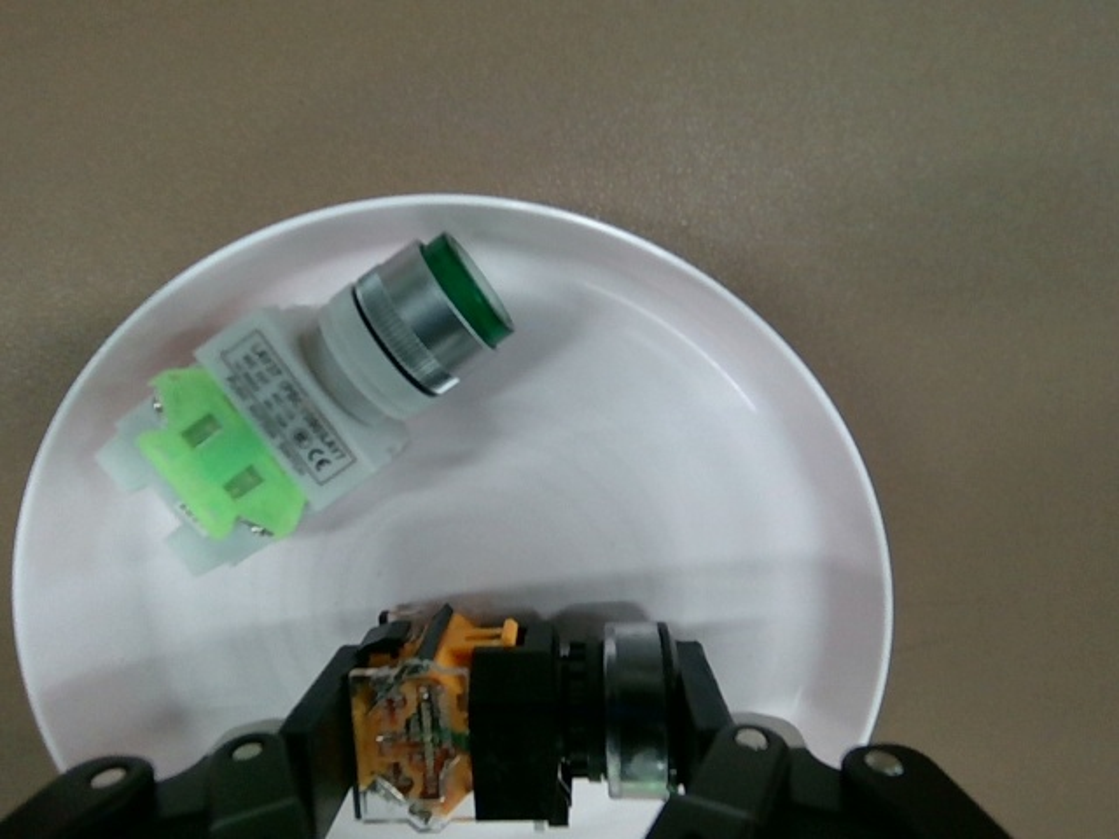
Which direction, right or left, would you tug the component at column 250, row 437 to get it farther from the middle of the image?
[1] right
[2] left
2
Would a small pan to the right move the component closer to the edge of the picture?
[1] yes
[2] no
1
